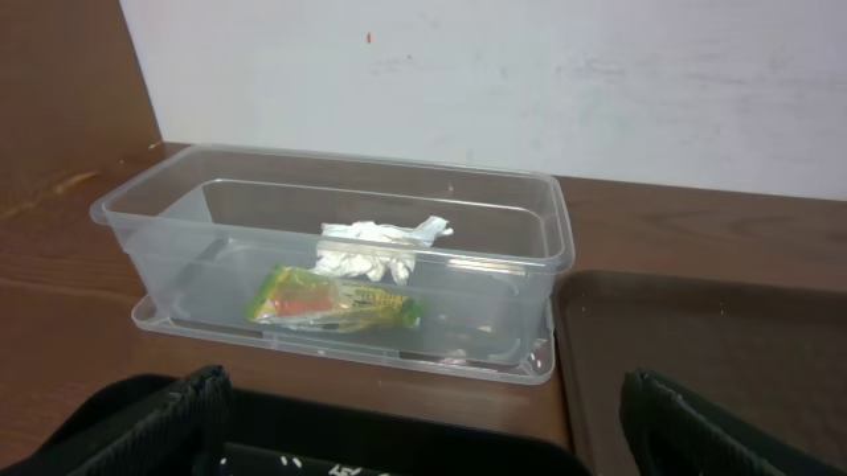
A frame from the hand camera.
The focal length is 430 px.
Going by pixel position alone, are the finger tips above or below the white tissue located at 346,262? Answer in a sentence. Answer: The finger tips appear below the white tissue located at 346,262 in the image.
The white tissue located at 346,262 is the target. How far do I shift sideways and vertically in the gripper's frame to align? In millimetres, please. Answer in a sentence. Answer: The alignment correction needed for the white tissue located at 346,262 in gripper coordinates is 50 mm left and 61 mm down.
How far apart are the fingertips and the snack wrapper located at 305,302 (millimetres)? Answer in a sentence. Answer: The gap from the gripper tips to the snack wrapper located at 305,302 is around 226 mm.
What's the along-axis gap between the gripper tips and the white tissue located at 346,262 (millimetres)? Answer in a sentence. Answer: Along the tool axis, the white tissue located at 346,262 sits beyond the tool tip by 167 mm.
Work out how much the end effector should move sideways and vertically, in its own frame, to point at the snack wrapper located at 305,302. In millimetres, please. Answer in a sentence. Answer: In the tool frame, pointing the fingers straight at the snack wrapper located at 305,302 calls for a shift of 85 mm left and 102 mm down.
